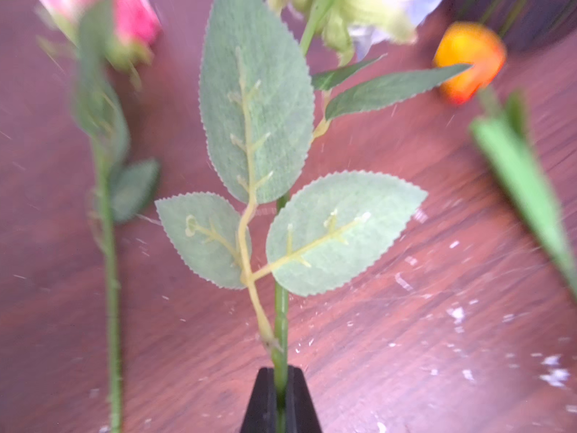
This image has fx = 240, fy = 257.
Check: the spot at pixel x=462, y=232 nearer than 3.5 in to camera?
Nope
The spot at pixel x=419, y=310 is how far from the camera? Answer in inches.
6.8 in
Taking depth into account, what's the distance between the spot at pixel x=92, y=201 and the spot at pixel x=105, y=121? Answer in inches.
2.4 in
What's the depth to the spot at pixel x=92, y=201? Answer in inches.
7.2 in
